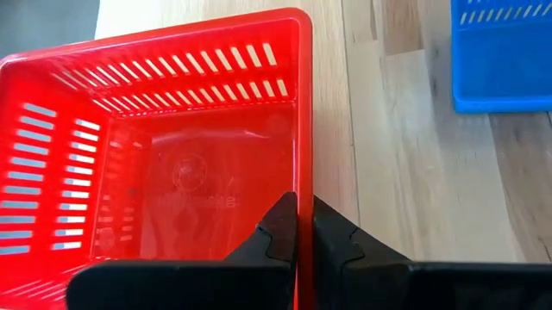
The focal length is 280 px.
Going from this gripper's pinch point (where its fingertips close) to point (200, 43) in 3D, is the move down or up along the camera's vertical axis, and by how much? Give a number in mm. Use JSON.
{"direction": "up", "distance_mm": 80}

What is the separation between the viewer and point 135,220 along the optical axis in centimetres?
22.3

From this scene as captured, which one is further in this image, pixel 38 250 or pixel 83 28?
pixel 83 28

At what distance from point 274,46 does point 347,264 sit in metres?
0.120

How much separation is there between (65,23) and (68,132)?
2.323 meters

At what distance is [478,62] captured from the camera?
0.269 m

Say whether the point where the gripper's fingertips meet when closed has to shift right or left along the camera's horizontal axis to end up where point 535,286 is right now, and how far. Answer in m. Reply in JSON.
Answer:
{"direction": "right", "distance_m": 0.023}

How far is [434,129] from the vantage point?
27.0cm

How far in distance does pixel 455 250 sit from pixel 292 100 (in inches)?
7.74

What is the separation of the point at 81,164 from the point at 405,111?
0.972ft

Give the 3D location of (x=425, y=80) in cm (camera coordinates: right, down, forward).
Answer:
(15.0, -7.8, 28.1)

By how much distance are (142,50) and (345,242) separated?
0.491ft

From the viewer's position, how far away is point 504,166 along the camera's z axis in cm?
24.5

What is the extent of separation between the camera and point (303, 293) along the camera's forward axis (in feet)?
0.281

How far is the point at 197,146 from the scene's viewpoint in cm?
22.4

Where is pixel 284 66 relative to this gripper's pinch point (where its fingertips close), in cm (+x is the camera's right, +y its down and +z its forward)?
(-0.7, -7.2, 5.3)

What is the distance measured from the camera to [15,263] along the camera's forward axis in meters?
0.179

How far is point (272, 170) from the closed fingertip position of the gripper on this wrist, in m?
0.095

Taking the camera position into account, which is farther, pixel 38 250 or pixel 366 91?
pixel 366 91

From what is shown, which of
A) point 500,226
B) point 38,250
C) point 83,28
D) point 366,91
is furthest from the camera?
point 83,28

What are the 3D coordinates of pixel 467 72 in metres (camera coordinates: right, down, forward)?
(0.184, -0.083, 0.270)

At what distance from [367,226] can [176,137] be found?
0.640 ft

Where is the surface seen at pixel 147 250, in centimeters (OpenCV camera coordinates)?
(-10.1, 7.2, 21.6)

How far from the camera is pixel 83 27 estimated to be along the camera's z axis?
1.838 m

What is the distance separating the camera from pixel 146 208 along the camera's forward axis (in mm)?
224

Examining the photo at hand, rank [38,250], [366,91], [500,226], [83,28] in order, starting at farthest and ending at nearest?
[83,28] > [366,91] > [500,226] > [38,250]

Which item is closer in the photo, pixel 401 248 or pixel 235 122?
pixel 235 122
